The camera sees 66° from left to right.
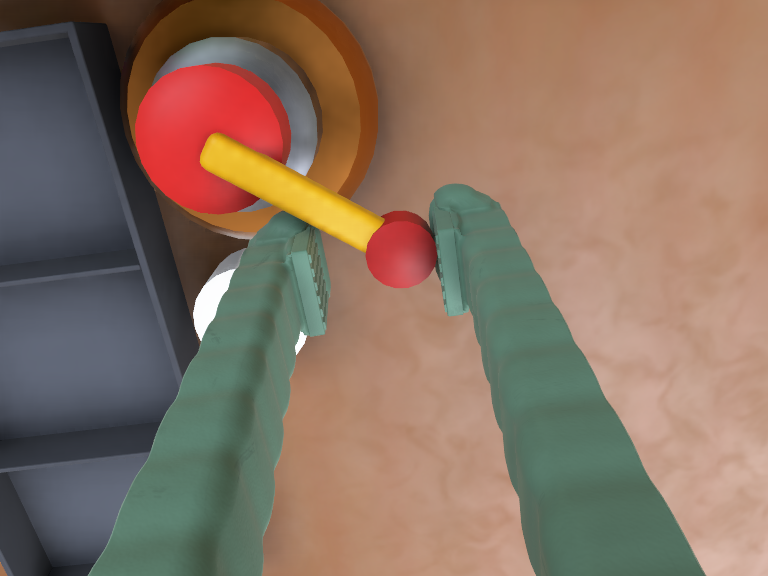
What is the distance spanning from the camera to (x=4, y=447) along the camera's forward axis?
1.196ft

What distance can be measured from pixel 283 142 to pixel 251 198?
0.023m

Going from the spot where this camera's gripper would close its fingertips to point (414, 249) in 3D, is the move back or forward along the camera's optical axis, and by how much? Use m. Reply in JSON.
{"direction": "back", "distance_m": 0.024}

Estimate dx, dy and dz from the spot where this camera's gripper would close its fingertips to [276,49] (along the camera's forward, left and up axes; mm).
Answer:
(12, 43, 85)

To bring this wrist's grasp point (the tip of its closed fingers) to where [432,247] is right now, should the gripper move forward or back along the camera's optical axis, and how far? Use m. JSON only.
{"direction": "back", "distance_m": 0.022}

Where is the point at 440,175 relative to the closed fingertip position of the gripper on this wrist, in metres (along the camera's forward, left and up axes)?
(0.081, -0.032, 0.045)

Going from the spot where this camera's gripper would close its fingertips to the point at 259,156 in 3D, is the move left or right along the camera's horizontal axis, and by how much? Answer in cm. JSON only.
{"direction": "left", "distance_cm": 4.1}

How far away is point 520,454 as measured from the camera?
98 millimetres

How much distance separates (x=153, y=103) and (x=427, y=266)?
0.110 metres

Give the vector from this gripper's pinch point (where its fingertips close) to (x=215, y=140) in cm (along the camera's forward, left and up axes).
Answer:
(-3.5, 5.5, 3.5)

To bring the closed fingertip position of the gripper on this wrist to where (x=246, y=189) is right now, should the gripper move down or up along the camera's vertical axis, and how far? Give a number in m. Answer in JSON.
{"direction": "up", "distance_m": 0.020}

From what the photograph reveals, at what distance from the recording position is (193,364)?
13.8 cm

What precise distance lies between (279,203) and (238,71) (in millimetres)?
49

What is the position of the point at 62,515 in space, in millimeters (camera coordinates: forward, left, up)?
(398, 218, -154)

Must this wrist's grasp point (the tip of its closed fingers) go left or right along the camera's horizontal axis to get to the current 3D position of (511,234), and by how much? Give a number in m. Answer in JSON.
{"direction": "right", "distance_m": 0.042}

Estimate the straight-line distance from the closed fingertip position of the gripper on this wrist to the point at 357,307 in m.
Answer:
0.115

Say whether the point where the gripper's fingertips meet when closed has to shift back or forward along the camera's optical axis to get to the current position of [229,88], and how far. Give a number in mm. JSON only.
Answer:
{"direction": "back", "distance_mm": 35}

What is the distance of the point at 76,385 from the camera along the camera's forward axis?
14.11 inches

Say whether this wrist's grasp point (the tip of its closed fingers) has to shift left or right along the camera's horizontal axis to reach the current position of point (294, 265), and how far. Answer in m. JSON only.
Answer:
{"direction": "left", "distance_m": 0.028}

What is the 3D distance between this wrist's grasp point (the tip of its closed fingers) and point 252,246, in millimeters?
49
